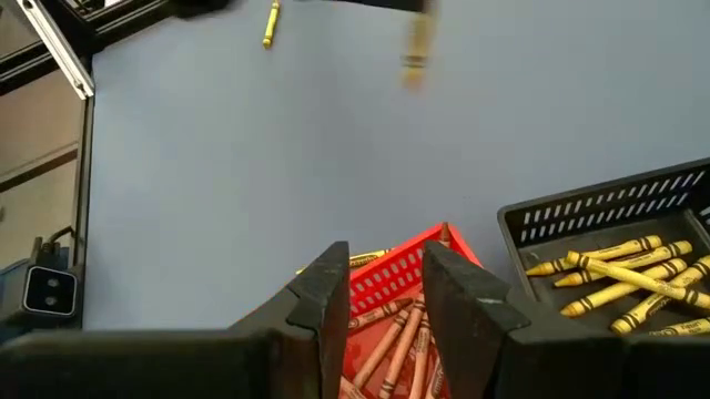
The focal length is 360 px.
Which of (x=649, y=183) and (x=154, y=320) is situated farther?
(x=154, y=320)

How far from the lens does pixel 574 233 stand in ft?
0.88

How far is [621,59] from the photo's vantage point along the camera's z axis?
1.094ft

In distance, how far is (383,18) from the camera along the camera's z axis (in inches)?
17.41

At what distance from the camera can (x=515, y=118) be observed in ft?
1.10

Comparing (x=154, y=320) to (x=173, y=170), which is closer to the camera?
(x=154, y=320)

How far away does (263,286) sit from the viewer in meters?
0.32

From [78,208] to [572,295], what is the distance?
1.676 feet

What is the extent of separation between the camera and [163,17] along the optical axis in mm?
573

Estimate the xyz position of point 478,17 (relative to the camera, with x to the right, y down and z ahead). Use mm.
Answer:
(141, -204, 402)

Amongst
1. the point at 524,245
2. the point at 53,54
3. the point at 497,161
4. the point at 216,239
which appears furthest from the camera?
the point at 53,54

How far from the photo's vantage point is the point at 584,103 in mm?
323

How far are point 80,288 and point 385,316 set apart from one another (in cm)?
31.3

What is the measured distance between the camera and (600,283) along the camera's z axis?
0.832 ft

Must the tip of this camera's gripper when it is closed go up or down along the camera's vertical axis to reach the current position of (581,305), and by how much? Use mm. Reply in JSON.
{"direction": "down", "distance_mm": 54}

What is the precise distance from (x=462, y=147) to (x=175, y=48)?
444mm

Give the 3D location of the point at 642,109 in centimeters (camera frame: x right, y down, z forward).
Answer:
(24.8, -7.7, 30.7)

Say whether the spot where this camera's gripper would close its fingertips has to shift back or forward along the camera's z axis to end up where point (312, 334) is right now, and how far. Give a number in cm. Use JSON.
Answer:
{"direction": "back", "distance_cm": 5.3}

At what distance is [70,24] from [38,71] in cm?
10.7

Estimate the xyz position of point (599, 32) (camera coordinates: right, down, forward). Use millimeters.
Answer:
(243, -164, 353)

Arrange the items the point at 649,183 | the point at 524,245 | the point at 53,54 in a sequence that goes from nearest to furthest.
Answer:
the point at 649,183
the point at 524,245
the point at 53,54

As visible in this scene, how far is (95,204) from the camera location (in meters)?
0.42

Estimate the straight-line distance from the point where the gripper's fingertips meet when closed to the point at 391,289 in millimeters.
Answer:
174

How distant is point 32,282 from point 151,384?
39.2 cm

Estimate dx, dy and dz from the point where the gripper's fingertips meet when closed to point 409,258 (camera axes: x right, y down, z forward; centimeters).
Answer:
(3.0, 2.3, 14.7)

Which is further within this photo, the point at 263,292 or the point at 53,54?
the point at 53,54

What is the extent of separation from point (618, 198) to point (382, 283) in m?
0.17
